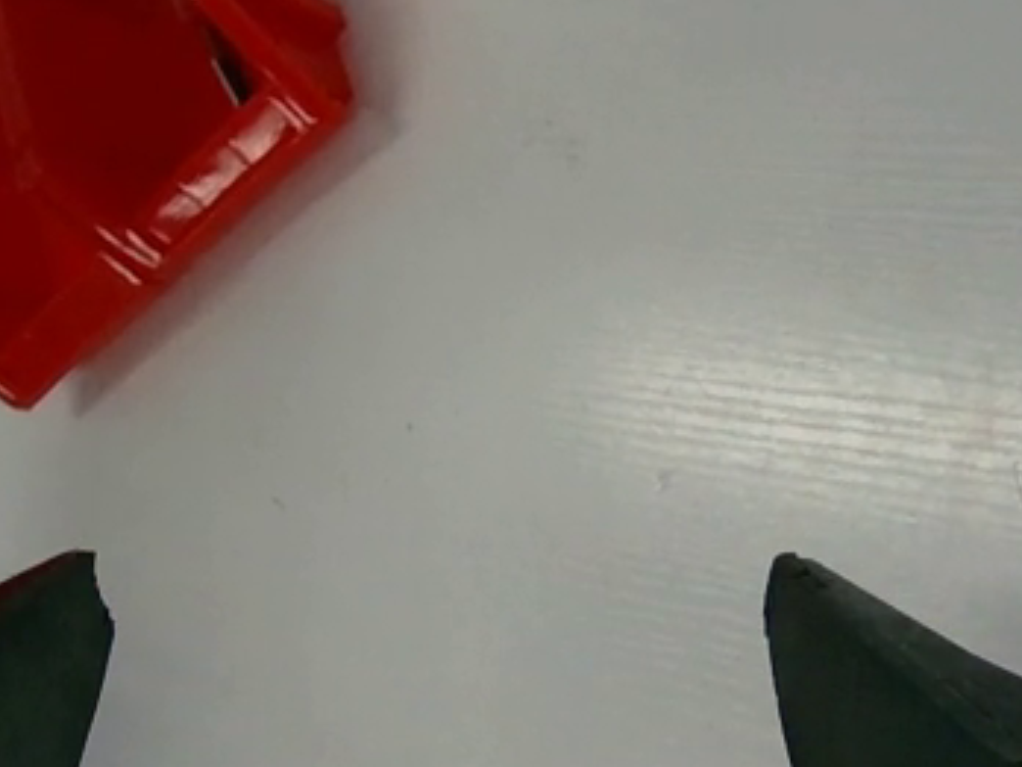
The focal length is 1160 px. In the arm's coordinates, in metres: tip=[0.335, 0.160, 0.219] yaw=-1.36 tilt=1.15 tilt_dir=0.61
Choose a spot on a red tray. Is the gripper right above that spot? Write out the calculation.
Red tray: at (110, 60)
Where the gripper would land: (956, 581)
Error right in the image ≈ -0.337 m
Error up in the image ≈ 0.226 m
Image right, in the arm's axes = (cos(yaw), sin(yaw)) = (cos(-1.36), sin(-1.36)) = (0.209, -0.978)
Image up, in the arm's axes = (-sin(yaw), cos(yaw)) = (0.978, 0.209)
Move = error right × image right + error up × image up = -0.337 × (0.209, -0.978) + 0.226 × (0.978, 0.209) = (0.151, 0.377) m
Target = tip + move = (0.335, 0.160) + (0.151, 0.377) = (0.486, 0.537) m
Distance to move = √(0.151² + 0.377²) = 0.406 m
Lined up (within 0.02 m)? 0.406 ≥ 0.02, so no
